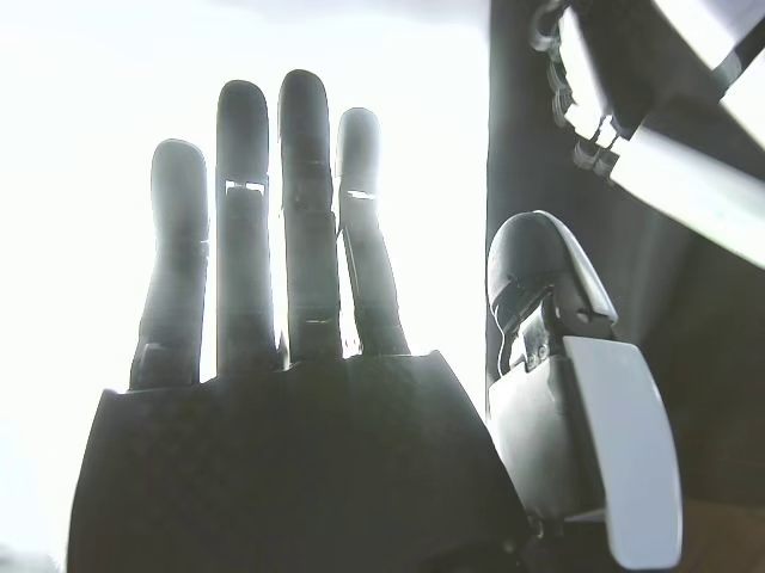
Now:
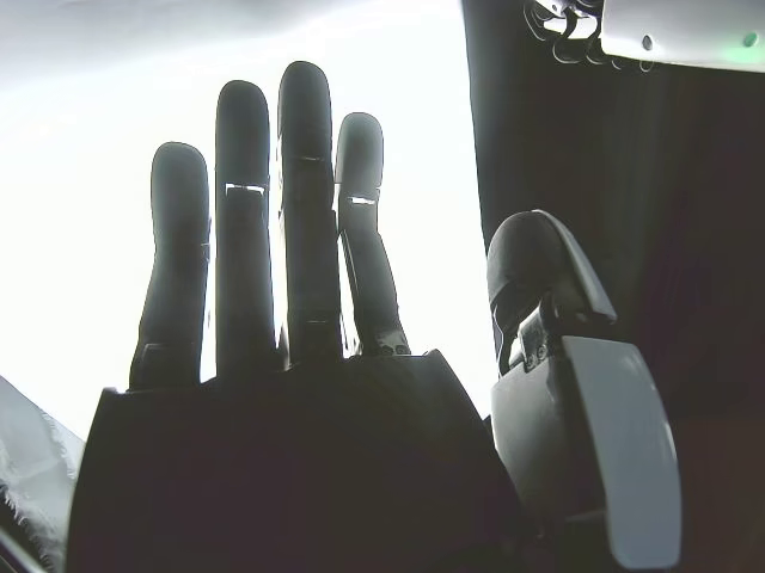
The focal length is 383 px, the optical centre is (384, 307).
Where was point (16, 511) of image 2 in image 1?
out of view
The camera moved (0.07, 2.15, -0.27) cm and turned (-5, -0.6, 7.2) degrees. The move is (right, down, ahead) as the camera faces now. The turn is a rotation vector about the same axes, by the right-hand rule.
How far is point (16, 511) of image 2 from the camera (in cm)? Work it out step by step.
Match in image 1: out of view, so can't triangulate
Estimated depth ≈ 33.7 cm
